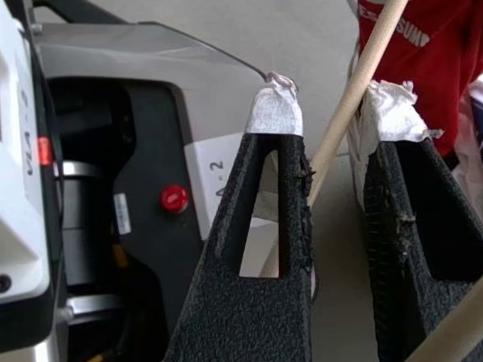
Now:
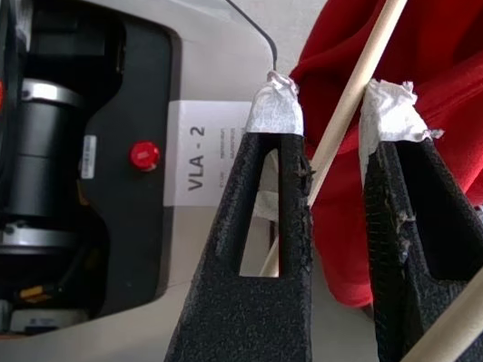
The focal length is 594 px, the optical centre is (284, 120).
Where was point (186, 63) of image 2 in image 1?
[191, 110]
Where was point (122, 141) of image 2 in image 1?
[149, 192]
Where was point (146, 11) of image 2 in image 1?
[144, 73]
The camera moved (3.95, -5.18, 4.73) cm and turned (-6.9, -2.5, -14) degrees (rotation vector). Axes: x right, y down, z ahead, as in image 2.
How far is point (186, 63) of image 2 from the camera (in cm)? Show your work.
Same point in image 1: (191, 110)
Lens distortion: small
Without the rotation = (191, 110) rotated by (6.9, 2.5, 14) degrees = (230, 20)
Parallax in x = 230 - 186 = 44 px
Pixels from centre = 230 - 284 = -54 px
Depth = (focal length · move right - pixels from centre · move ahead) / parallax = (594 · 3.95 - (-54) · 4.73) / 44 = (2346.3 - (-255.42)) / 44 = 2601.72 / 44 = 59.1 cm
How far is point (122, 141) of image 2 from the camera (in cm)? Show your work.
Same point in image 1: (149, 192)
Lens distortion: small
Without the rotation = (149, 192) rotated by (6.9, 2.5, 14) degrees = (172, 89)
Parallax in y = 89 - 141 = -52 px
Pixels from centre = 89 - 120 = -31 px
Depth = (focal length · move down - pixels from centre · move ahead) / parallax = (594 · (-5.18) - (-31) · 4.73) / (-52) = (-3076.92 - (-146.63)) / (-52) = -2930.29 / (-52) = 56.4 cm
